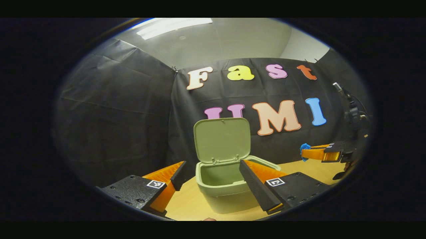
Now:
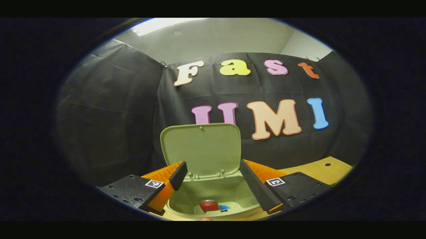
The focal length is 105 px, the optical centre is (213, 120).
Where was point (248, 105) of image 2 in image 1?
[253, 106]
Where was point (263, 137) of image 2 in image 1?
[267, 133]
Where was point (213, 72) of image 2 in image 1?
[221, 77]
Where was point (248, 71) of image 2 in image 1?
[252, 76]
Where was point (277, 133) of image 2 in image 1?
[279, 130]
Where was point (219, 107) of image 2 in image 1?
[228, 108]
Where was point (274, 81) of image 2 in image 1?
[275, 84]
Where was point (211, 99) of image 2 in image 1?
[221, 101]
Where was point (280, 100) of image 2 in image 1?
[281, 101]
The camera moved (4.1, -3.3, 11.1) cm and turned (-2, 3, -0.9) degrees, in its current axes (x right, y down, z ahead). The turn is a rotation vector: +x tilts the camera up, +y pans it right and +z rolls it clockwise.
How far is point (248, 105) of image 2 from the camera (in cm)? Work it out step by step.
In image 1: (253, 106)
Lens distortion: small
Corrected for the turn = (253, 106) rotated by (2, -3, 0.9) degrees = (247, 103)
Disparity in y = 103 - 105 = -2 px, too small to triangulate
Depth ≈ 65.4 cm
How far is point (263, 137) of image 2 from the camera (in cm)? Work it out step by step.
In image 1: (267, 133)
Lens distortion: too large to triangulate
Depth ≈ 61.3 cm
